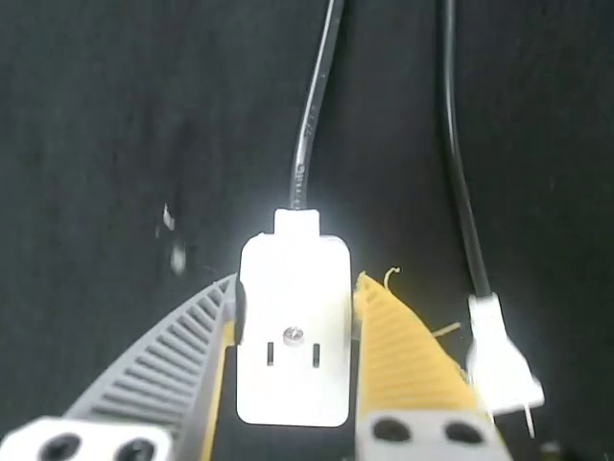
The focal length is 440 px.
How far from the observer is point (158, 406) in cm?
8.4

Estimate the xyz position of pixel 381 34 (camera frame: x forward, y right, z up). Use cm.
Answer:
(13.9, 2.7, 6.0)

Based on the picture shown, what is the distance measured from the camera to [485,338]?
0.15 metres

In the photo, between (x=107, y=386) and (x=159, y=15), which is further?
(x=159, y=15)

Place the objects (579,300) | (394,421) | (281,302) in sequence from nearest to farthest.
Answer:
(394,421)
(281,302)
(579,300)

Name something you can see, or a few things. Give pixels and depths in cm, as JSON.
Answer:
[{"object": "white outlet socket", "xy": [293, 331], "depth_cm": 12.9}]

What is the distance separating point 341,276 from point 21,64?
0.12 metres

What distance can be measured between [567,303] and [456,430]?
10.9cm

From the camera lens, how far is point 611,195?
0.15m

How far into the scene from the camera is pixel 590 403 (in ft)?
0.56

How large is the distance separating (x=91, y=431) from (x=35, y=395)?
0.440 ft

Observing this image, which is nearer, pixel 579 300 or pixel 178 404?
pixel 178 404

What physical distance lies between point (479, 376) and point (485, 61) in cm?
10.6

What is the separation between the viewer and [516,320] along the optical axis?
6.34 inches

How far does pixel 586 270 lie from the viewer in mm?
156

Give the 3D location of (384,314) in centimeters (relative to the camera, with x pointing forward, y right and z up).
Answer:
(11.4, 2.3, -2.4)

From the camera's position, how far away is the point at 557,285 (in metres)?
0.16

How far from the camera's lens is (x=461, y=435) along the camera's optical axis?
0.250ft
